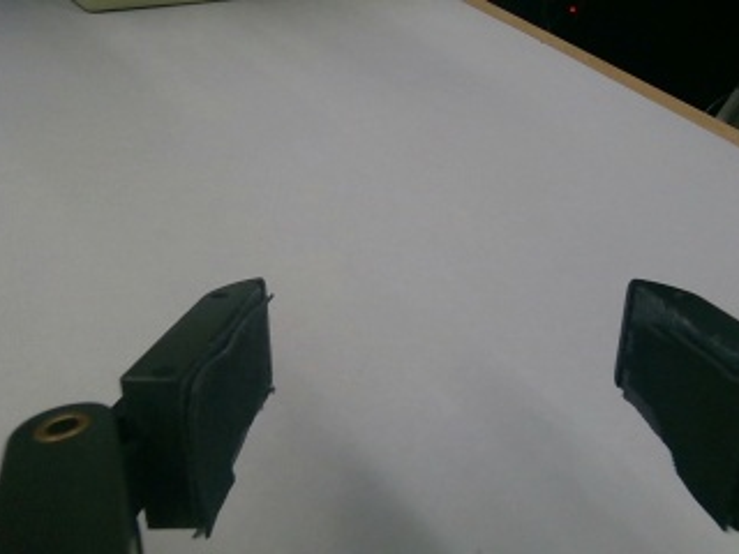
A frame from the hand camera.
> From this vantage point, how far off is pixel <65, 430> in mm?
~63 mm.
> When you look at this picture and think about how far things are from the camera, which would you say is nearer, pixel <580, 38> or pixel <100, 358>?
Pixel <100, 358>.
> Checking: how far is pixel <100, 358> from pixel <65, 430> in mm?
~95 mm.
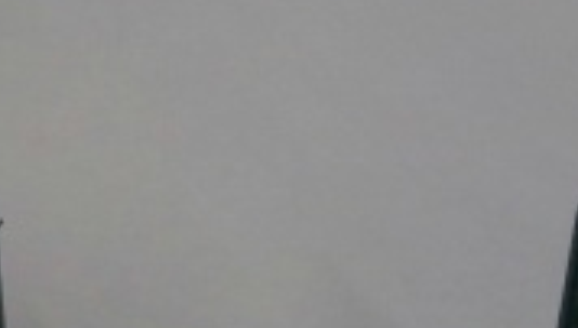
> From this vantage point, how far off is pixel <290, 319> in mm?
~162 mm.
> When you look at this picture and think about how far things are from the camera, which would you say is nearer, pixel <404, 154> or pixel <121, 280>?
Pixel <121, 280>.
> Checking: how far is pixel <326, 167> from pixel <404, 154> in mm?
~29 mm.
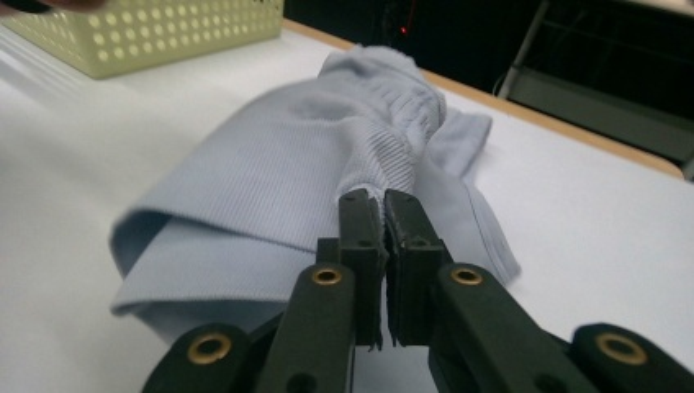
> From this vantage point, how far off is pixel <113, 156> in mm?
~262 mm.
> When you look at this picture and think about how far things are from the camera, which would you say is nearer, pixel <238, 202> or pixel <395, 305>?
Pixel <395, 305>.
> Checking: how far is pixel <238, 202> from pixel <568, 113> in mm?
~1806 mm.
